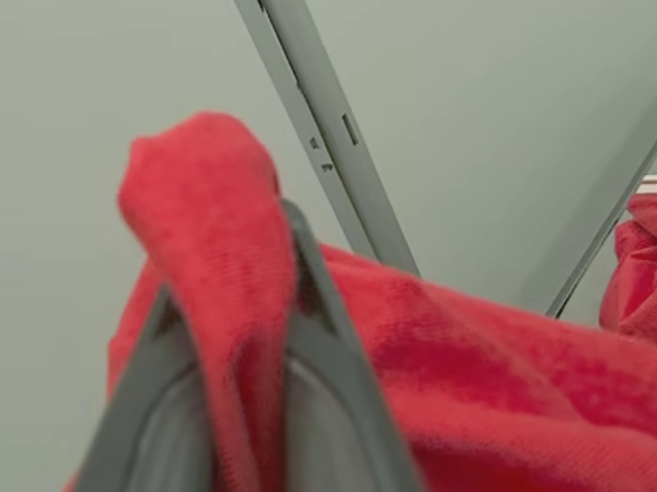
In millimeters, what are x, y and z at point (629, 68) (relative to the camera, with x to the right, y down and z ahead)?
(486, -290, 1261)

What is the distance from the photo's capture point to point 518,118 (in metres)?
1.008

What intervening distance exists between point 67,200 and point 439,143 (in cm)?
47.9

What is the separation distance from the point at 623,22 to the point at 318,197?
76.1cm

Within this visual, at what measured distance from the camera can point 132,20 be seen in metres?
0.572

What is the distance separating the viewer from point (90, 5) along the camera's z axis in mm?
543

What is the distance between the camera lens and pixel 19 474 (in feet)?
1.685

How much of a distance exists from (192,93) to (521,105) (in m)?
0.539

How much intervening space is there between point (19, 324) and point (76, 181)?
0.112 meters

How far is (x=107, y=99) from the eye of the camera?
1.829 feet

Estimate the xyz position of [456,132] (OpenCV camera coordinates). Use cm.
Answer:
(15.1, -13.7, 90.5)

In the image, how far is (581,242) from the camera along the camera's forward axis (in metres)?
1.141

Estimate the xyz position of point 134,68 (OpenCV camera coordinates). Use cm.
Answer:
(-15.3, -14.2, 57.7)

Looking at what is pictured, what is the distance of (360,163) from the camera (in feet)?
2.588

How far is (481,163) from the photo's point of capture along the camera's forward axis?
0.945 metres

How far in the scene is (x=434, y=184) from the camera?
0.879 m
